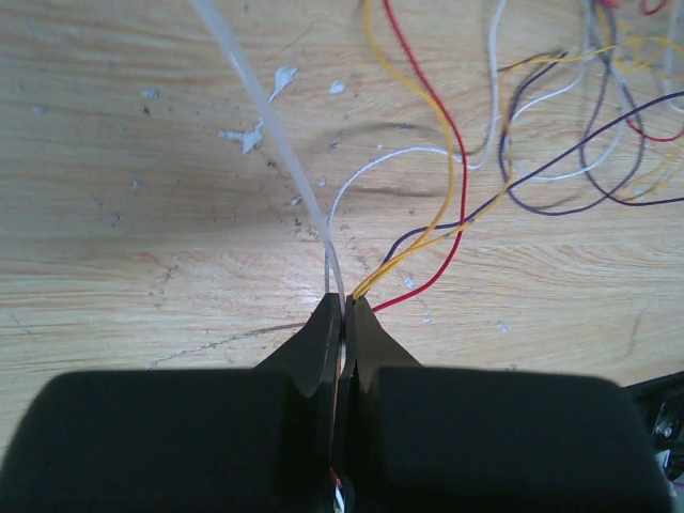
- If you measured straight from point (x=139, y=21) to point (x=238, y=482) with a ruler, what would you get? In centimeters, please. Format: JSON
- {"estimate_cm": 16.5}
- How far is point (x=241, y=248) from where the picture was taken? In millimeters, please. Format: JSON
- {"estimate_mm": 184}
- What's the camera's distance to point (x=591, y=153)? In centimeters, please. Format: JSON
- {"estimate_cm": 26.0}
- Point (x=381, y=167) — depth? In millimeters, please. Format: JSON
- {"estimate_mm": 201}
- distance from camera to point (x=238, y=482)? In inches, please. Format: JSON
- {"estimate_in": 1.2}
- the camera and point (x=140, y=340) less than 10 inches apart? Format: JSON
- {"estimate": true}
